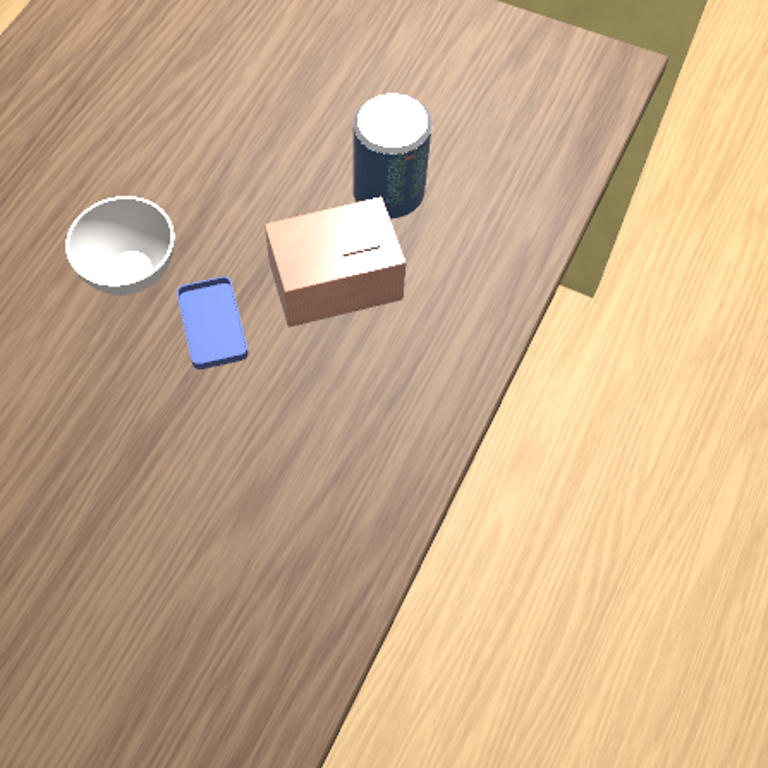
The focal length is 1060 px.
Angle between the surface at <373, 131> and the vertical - 88 degrees
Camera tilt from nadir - 27 degrees
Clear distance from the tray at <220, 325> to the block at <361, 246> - 0.04 meters
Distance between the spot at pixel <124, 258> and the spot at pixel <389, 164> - 0.28 meters
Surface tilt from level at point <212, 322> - 0 degrees
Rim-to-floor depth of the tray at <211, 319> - 0.01 meters
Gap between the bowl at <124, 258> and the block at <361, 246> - 0.09 meters
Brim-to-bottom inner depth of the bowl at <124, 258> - 0.05 meters
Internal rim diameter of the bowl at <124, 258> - 0.10 meters
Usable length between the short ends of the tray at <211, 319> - 0.09 meters
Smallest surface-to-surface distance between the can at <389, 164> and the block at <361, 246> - 0.02 meters
